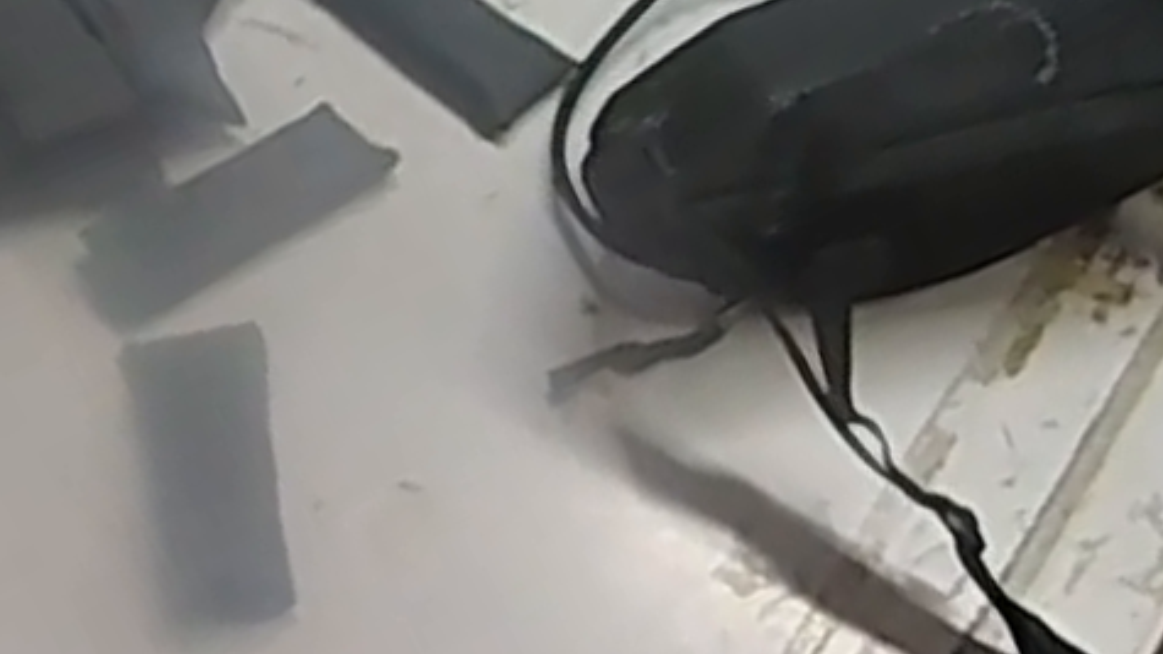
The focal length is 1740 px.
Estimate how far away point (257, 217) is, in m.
0.60
